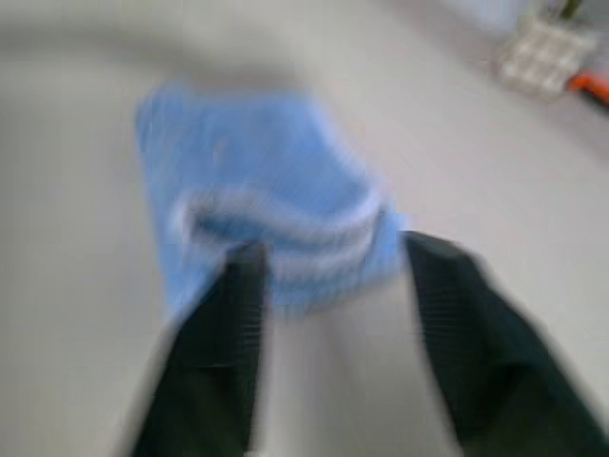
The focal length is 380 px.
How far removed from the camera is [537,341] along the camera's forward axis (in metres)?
0.064

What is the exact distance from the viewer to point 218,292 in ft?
0.242

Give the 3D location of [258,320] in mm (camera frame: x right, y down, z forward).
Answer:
(-9, 19, 78)

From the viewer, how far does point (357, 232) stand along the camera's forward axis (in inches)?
7.81

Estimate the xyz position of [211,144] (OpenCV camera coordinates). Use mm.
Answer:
(-56, -53, 237)

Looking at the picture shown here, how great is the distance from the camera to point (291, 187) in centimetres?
21.7

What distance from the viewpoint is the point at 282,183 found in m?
0.220

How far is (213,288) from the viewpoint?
7.5 cm

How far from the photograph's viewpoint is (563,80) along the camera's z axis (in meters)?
0.471

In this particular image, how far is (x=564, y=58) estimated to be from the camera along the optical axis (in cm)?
45.5

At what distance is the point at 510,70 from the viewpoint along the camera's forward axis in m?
0.473
